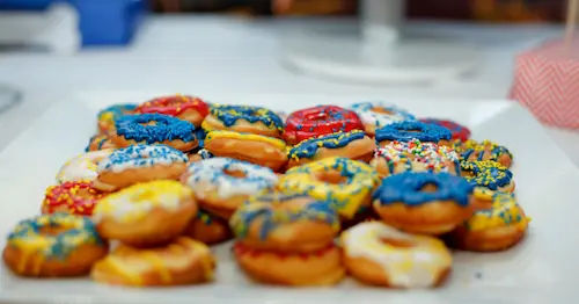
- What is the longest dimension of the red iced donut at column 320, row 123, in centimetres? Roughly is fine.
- It's 5 cm long.
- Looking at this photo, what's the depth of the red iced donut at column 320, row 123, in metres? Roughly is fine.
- I'd estimate 0.70 m.
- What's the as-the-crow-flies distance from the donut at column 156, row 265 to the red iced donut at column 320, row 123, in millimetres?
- Roughly 185 mm.
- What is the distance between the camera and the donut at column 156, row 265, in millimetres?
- It's 548 mm away.
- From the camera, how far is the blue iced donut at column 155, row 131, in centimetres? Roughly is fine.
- It's 68 cm away.
